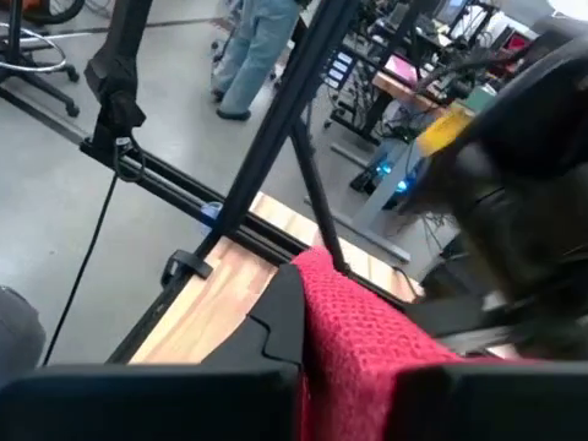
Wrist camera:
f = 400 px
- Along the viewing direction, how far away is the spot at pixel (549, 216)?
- roughly 20.3 centimeters
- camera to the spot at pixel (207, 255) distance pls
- roughly 59.9 centimeters
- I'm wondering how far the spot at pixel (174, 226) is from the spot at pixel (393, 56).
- roughly 153.1 centimeters
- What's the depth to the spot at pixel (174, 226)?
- roughly 162.2 centimeters
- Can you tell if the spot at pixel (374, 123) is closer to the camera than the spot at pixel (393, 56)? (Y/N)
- N
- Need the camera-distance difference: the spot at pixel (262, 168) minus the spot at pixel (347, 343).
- roughly 51.6 centimeters
